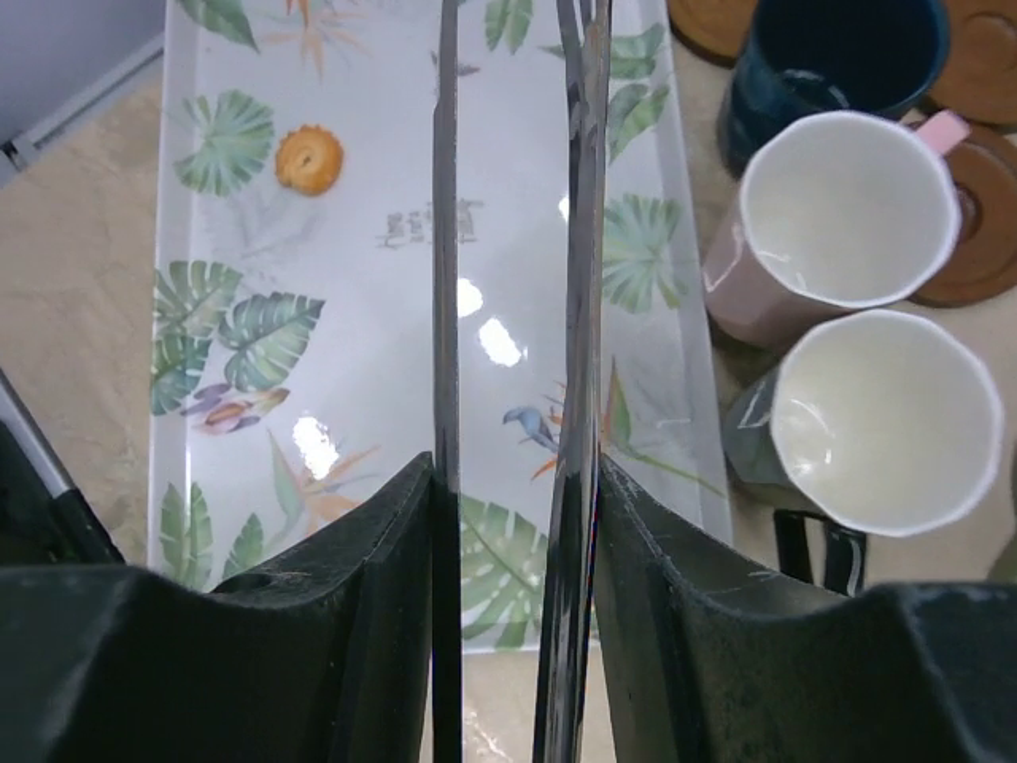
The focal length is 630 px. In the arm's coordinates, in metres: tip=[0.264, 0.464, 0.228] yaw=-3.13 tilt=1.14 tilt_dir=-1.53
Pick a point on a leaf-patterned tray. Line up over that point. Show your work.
Leaf-patterned tray: at (291, 348)
Where the gripper would land: (543, 516)
Gap right in the image ≈ -0.143 m
Gap up in the image ≈ 0.094 m
Image right, in the arm's axes = (cos(yaw), sin(yaw)) = (cos(-3.13), sin(-3.13)) = (-1.000, -0.012)
Image up, in the arm's axes = (-sin(yaw), cos(yaw)) = (0.012, -1.000)
Move = gap right · image right + gap up · image up = -0.143 · (-1.000, -0.012) + 0.094 · (0.012, -1.000) = (0.144, -0.092) m
Target = tip + move = (0.264, 0.464) + (0.144, -0.092) = (0.408, 0.372) m
Length of the move = √(0.144² + (-0.092)²) = 0.171 m
Lined up before moving (within 0.02 m)? 0.171 ≥ 0.02, so no
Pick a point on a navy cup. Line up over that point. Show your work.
Navy cup: at (814, 56)
Where the gripper would land: (543, 516)
Gap right in the image ≈ 0.153 m
Gap up in the image ≈ 0.243 m
Image right, in the arm's axes = (cos(yaw), sin(yaw)) = (cos(-3.13), sin(-3.13)) = (-1.000, -0.012)
Image up, in the arm's axes = (-sin(yaw), cos(yaw)) = (0.012, -1.000)
Move = gap right · image right + gap up · image up = 0.153 · (-1.000, -0.012) + 0.243 · (0.012, -1.000) = (-0.150, -0.245) m
Target = tip + move = (0.264, 0.464) + (-0.150, -0.245) = (0.114, 0.219) m
Length of the move = √((-0.150)² + (-0.245)²) = 0.287 m
Lined up before moving (within 0.02 m)? 0.287 ≥ 0.02, so no
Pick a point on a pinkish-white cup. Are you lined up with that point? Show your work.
Pinkish-white cup: at (842, 221)
Where the gripper would land: (543, 516)
Gap right in the image ≈ 0.136 m
Gap up in the image ≈ 0.120 m
Image right, in the arm's axes = (cos(yaw), sin(yaw)) = (cos(-3.13), sin(-3.13)) = (-1.000, -0.012)
Image up, in the arm's axes = (-sin(yaw), cos(yaw)) = (0.012, -1.000)
Move = gap right · image right + gap up · image up = 0.136 · (-1.000, -0.012) + 0.120 · (0.012, -1.000) = (-0.135, -0.122) m
Target = tip + move = (0.264, 0.464) + (-0.135, -0.122) = (0.129, 0.342) m
Length of the move = √((-0.135)² + (-0.122)²) = 0.182 m
Lined up (within 0.02 m)? 0.182 ≥ 0.02, so no
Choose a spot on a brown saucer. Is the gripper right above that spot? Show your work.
Brown saucer: at (979, 271)
Where the gripper would land: (543, 516)
Gap right in the image ≈ 0.241 m
Gap up in the image ≈ 0.129 m
Image right, in the arm's axes = (cos(yaw), sin(yaw)) = (cos(-3.13), sin(-3.13)) = (-1.000, -0.012)
Image up, in the arm's axes = (-sin(yaw), cos(yaw)) = (0.012, -1.000)
Move = gap right · image right + gap up · image up = 0.241 · (-1.000, -0.012) + 0.129 · (0.012, -1.000) = (-0.239, -0.132) m
Target = tip + move = (0.264, 0.464) + (-0.239, -0.132) = (0.025, 0.332) m
Length of the move = √((-0.239)² + (-0.132)²) = 0.273 m
Lined up (within 0.02 m)? 0.273 ≥ 0.02, so no
